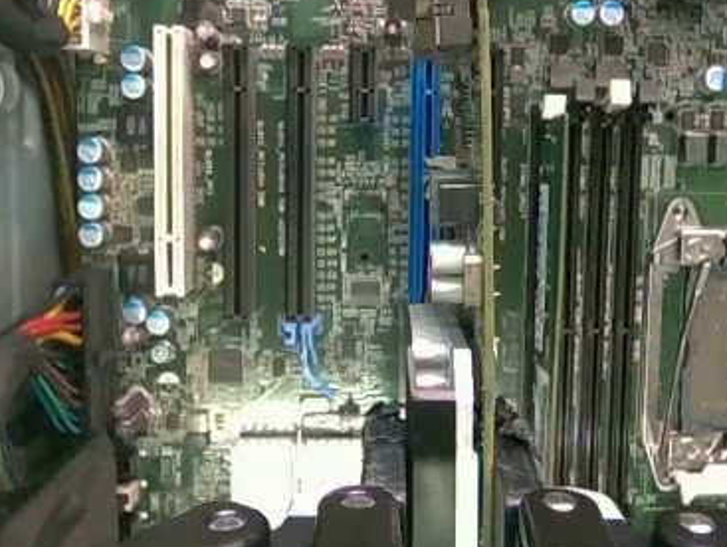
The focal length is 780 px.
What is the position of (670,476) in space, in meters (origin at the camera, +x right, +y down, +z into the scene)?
(0.107, 0.070, 0.272)

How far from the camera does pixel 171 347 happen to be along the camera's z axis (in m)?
0.27

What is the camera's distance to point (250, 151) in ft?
0.84

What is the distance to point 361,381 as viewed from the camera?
27.1 centimetres

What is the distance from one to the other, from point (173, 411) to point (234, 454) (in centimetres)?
2.6

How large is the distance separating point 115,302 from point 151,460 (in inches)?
2.24

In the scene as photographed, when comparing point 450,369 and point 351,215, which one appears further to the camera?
point 351,215

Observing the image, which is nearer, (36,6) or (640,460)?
(36,6)

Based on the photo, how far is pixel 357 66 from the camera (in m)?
0.24

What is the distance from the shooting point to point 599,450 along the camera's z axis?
27.2 cm

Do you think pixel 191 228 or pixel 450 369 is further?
pixel 191 228

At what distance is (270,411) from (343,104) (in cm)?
10.7

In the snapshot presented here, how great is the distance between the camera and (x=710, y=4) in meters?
0.25

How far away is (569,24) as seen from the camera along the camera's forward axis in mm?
249

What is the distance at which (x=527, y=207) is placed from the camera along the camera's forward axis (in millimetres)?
259

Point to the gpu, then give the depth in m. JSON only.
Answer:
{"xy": [442, 399], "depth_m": 0.135}

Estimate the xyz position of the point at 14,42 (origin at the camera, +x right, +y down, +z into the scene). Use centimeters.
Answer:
(-8.9, -5.9, 19.9)

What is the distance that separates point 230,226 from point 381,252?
0.05 m

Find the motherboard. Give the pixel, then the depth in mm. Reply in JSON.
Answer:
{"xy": [310, 171], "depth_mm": 259}
